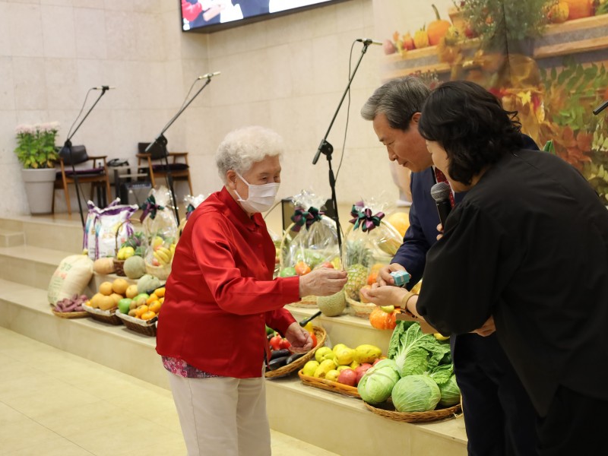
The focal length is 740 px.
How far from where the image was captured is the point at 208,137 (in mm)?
10861

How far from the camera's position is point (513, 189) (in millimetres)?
1531

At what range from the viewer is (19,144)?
942 centimetres

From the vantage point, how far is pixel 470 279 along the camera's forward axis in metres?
1.55

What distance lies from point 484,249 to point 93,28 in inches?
375

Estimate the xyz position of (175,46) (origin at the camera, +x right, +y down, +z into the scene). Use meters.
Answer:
(-1.83, -2.57, 10.54)

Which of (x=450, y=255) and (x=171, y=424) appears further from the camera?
(x=171, y=424)

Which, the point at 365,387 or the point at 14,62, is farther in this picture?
the point at 14,62

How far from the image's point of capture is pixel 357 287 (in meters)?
4.07

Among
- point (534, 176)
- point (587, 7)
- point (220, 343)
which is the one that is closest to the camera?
point (534, 176)

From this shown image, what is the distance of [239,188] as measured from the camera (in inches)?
94.2

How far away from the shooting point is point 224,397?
2362 millimetres

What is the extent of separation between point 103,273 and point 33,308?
682 mm

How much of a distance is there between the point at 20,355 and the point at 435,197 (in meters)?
4.50

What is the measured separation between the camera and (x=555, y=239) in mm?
1498

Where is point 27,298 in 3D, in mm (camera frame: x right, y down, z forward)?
(-2405, 612, 6471)

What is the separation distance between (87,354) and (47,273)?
5.87 feet

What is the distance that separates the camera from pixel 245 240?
2436 mm

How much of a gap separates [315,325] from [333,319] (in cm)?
14

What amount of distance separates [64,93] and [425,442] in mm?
8208

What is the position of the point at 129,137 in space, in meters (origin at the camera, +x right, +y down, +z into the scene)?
(-2.45, -1.28, 10.45)

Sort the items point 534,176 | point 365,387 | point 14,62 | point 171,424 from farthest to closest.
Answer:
point 14,62 → point 171,424 → point 365,387 → point 534,176

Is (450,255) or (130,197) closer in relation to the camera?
(450,255)
